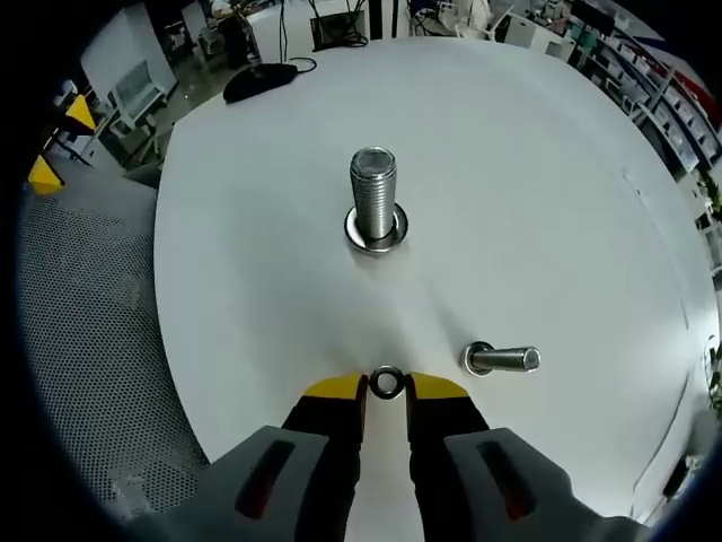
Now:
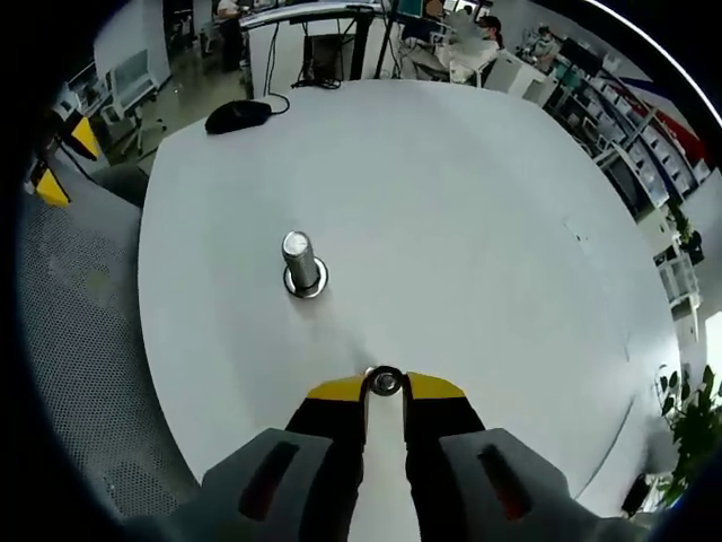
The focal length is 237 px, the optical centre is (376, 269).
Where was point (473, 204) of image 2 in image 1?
[540, 149]
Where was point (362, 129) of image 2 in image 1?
[404, 77]
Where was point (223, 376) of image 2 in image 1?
[265, 372]
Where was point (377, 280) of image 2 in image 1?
[461, 229]
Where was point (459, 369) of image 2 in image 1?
[560, 335]
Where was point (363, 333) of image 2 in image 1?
[454, 297]
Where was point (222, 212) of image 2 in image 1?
[253, 171]
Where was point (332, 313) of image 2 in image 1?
[411, 273]
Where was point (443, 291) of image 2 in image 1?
[535, 241]
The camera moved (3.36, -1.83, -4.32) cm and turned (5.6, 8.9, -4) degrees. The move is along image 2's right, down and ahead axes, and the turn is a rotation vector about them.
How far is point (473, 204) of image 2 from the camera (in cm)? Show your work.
Same point in image 1: (540, 149)
Lens distortion: too large to triangulate
Estimated depth ≈ 26.1 cm
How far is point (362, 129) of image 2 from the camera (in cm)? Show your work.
Same point in image 1: (404, 77)
Lens distortion: too large to triangulate
Estimated depth ≈ 29.6 cm
